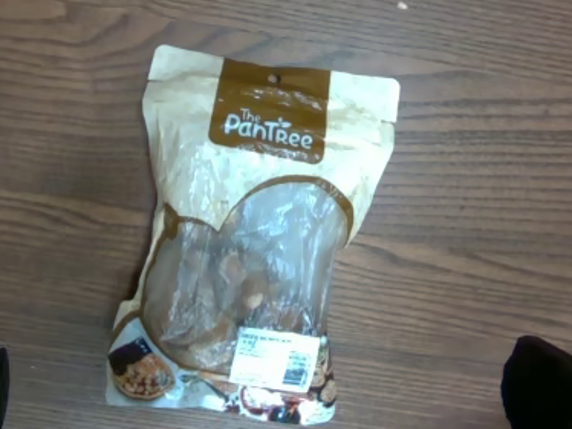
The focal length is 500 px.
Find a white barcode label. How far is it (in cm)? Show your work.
Location: (276, 356)
Edge pixels: (236, 354), (314, 365)
Apparent span = √((314 - 236)² + (365 - 354)²) = 79 px
Real span ≈ 4.8 cm
Depth = focal length × real span / apparent span = 500 × 4.8 / 79 = 30.4 cm
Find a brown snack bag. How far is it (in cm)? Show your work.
Location: (273, 135)
Edge pixels: (229, 410), (275, 67)
Apparent span = √((275 - 229)² + (410 - 67)²) = 346 px
Real span ≈ 21.6 cm
Depth = focal length × real span / apparent span = 500 × 21.6 / 346 = 31.2 cm
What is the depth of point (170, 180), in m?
0.29
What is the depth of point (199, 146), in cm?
29.3
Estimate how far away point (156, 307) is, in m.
0.30
